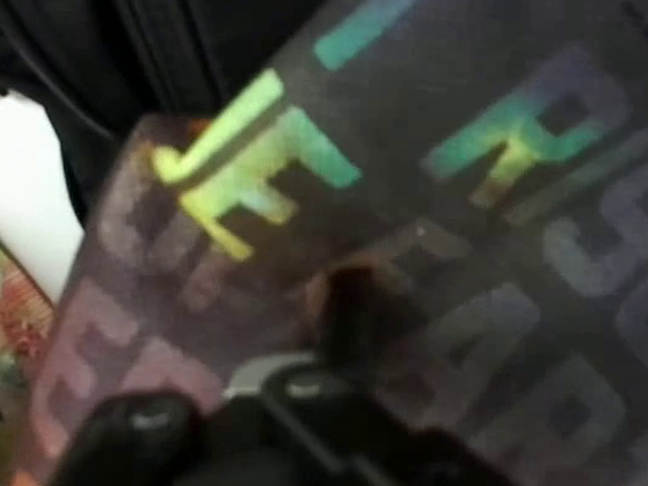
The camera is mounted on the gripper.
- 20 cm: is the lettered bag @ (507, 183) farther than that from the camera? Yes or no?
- No.
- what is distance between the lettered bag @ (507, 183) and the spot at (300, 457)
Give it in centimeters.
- The spot at (300, 457) lies at a distance from the lettered bag @ (507, 183) of about 5.4 cm.
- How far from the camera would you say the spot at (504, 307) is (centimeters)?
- In this image, the depth of the spot at (504, 307) is roughly 15.0 cm.
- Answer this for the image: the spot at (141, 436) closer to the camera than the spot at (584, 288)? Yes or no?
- Yes.
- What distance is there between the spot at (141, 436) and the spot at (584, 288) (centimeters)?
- In the real scene, the spot at (141, 436) and the spot at (584, 288) are separated by 7.5 cm, point to point.
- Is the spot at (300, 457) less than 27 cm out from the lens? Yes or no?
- Yes.
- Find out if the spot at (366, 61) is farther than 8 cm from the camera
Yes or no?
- Yes.
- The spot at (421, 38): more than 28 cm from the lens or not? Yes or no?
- No.
